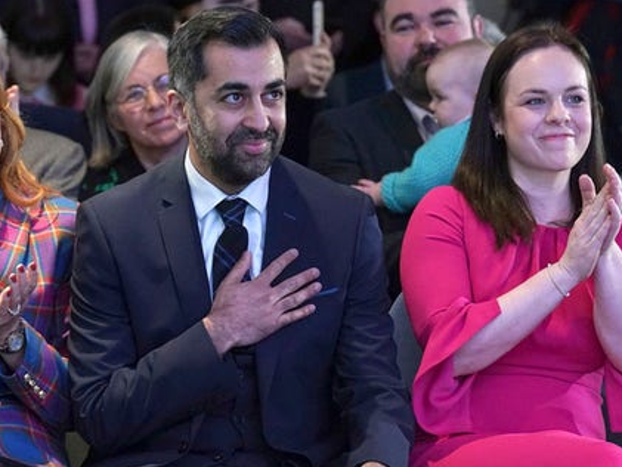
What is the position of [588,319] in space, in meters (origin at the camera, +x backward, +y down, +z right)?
(-7.95, 0.19, 0.61)

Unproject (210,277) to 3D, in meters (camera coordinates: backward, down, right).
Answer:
(-7.66, 0.09, -0.21)

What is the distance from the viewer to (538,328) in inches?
311

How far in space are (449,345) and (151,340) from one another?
64 centimetres

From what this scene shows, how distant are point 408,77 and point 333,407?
9.73 feet

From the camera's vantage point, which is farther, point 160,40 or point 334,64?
point 334,64

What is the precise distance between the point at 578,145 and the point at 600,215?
554 mm

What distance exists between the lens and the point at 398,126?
406 inches

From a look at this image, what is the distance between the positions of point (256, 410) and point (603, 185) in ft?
3.50

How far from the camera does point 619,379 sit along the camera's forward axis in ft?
26.1

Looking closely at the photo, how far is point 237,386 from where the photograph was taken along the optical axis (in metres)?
7.46

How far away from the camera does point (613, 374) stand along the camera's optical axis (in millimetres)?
7966

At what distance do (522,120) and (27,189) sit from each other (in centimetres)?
112

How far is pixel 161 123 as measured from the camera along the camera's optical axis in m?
10.0

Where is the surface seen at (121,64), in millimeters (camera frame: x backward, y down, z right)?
(-10312, -483, -540)

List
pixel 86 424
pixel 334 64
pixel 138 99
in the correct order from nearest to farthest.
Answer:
1. pixel 86 424
2. pixel 138 99
3. pixel 334 64

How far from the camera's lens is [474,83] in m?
9.79

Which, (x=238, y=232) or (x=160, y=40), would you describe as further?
(x=160, y=40)

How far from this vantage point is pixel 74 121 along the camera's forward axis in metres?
11.0

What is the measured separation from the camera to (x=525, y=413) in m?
7.81

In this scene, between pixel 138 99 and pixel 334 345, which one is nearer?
pixel 334 345

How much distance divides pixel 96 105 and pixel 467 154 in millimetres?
2366

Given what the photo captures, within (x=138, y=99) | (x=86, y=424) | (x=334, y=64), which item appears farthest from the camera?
(x=334, y=64)
